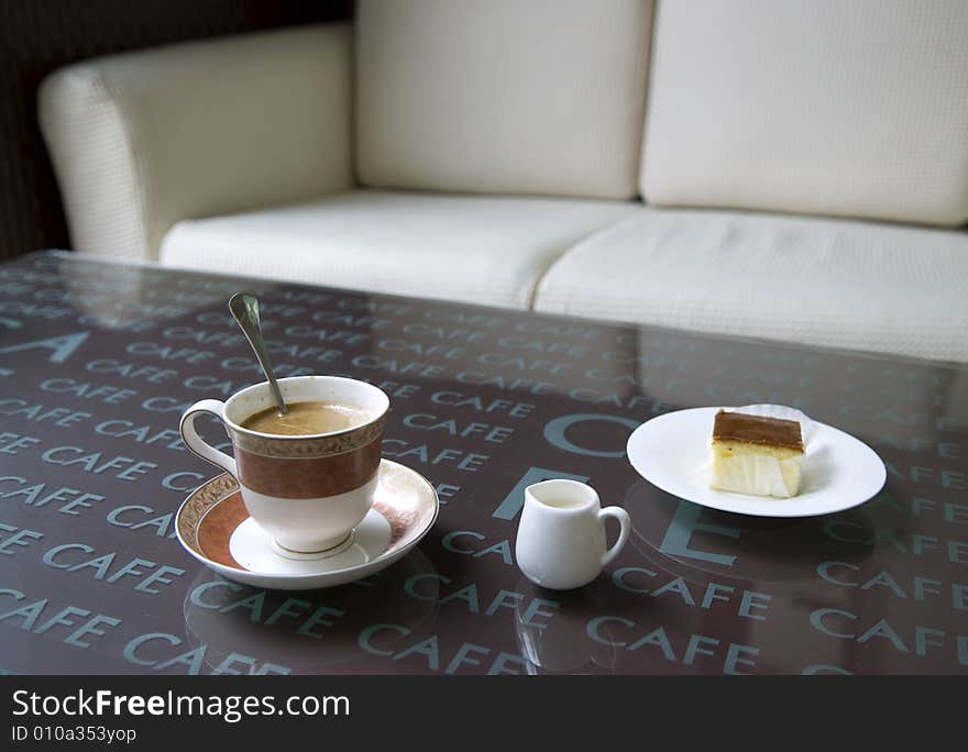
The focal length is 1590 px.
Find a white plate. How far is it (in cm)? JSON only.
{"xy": [689, 464], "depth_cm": 106.0}
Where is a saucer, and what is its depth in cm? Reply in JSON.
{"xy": [272, 570], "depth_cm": 92.8}
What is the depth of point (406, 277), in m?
1.80
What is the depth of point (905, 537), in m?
1.00
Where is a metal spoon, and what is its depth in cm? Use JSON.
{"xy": [254, 338], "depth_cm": 98.8}
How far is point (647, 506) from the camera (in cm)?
103.3
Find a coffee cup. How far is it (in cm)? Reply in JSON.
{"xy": [300, 464], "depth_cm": 91.1}
